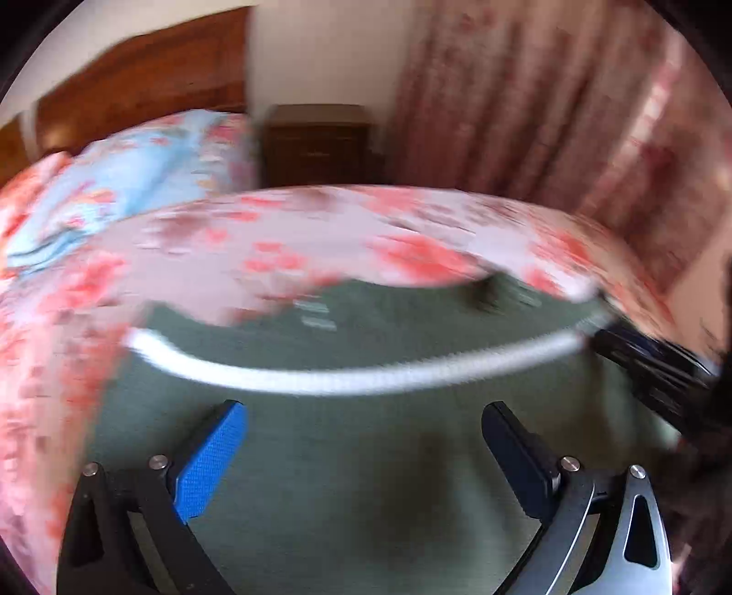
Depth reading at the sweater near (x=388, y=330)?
15.4 cm.
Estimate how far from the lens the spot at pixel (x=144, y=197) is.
53.1 cm.
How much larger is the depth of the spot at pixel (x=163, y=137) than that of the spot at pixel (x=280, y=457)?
45.5 cm.
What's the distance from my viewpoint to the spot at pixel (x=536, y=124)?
41.4 cm.
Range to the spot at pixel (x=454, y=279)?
20.6 cm.
